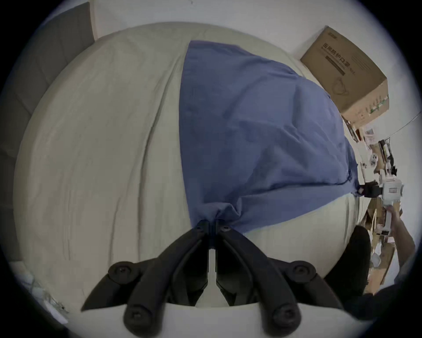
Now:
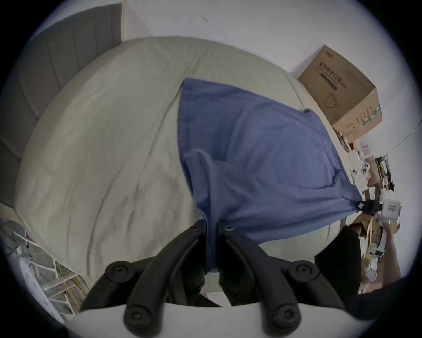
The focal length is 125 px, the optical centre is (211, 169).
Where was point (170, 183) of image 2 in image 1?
hidden
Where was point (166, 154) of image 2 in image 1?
[161, 230]
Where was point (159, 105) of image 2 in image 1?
[132, 135]
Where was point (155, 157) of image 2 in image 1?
[146, 236]
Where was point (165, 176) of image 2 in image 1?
hidden
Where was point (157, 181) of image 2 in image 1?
hidden
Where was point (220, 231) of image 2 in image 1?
on the gripper
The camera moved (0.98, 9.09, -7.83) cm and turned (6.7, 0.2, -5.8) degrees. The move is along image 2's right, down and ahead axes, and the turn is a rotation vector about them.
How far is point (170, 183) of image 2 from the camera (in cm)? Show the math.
Match in image 1: hidden, so can't triangulate
Depth by eye ~ 16.6 cm
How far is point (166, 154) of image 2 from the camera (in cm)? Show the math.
Match in image 1: (161, 230)
Lens distortion: too large to triangulate
Depth by eye ~ 18.1 cm
